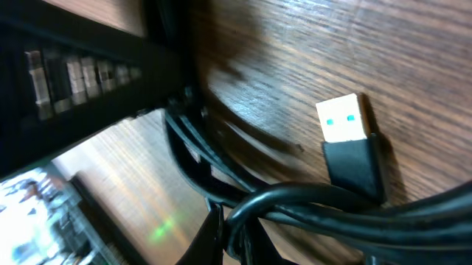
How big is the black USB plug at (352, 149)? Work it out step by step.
Real size ≈ 3.0 cm
Edges: (342, 96), (361, 195)
Size in the image = √((361 - 342)² + (195 - 96)²) = 101 px
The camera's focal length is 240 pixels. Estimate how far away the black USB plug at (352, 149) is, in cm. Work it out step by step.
Depth = focal length · real size / size in the image = 240 · 3.0 / 101 = 7.1 cm
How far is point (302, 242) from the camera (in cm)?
10.5
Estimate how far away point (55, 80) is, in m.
0.077
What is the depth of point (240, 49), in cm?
8.8
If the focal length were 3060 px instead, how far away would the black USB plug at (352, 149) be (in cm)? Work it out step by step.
Depth = focal length · real size / size in the image = 3060 · 3.0 / 101 = 90.9 cm
